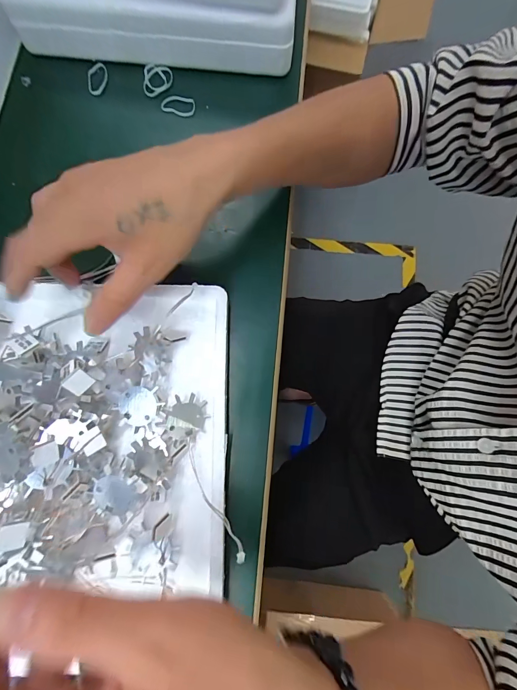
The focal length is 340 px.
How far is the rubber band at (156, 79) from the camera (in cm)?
34.3
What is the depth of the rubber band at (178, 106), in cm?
33.9
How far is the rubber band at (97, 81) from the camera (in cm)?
34.2
